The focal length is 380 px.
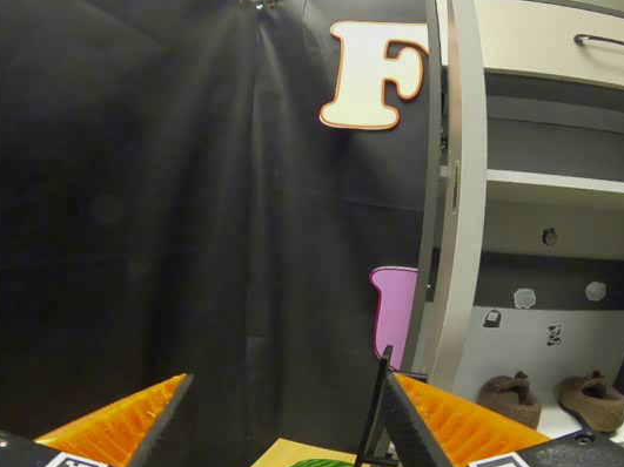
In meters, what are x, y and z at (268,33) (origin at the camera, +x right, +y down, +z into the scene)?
(-0.105, -0.573, 0.819)

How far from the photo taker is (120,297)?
46.7 cm

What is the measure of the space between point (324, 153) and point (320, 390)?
0.619 metres

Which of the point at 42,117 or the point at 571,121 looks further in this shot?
the point at 571,121

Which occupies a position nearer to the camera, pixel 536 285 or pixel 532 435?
pixel 532 435

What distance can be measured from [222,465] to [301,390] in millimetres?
291

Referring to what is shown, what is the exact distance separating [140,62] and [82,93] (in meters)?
0.133

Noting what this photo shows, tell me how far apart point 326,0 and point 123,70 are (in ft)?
2.084

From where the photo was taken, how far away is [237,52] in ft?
2.365

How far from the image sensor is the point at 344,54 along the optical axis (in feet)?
2.517

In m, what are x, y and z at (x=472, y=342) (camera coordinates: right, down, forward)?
(0.317, 0.246, 0.664)

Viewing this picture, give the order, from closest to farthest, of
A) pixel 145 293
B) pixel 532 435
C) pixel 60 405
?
pixel 532 435
pixel 60 405
pixel 145 293

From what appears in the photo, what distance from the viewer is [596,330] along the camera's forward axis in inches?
23.12

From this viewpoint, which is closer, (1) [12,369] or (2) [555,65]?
(1) [12,369]

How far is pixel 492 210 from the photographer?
0.640 meters

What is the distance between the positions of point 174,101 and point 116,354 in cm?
45.4

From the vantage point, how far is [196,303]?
657 millimetres

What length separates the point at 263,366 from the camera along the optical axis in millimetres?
809

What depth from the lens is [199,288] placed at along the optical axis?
2.173ft

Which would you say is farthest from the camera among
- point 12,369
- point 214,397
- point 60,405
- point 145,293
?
point 214,397

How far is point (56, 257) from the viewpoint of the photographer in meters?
0.351

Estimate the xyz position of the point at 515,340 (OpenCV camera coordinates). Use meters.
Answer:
(0.403, 0.247, 0.641)

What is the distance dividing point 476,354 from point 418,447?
668 mm
